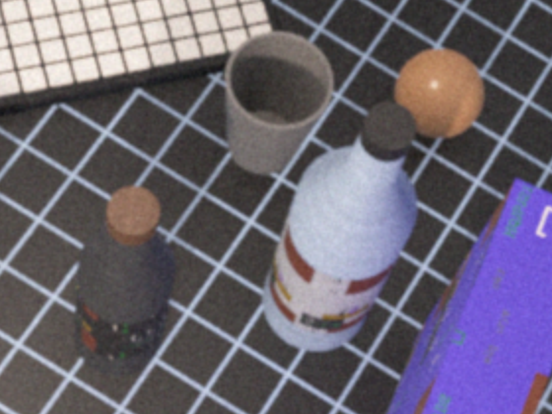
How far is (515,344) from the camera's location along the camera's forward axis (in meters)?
0.923

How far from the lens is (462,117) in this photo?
48.91 inches

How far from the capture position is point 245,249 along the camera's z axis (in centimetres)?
123.6

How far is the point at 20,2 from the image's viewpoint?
127.0 centimetres

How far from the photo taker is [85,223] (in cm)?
123.0

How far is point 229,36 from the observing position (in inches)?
50.41
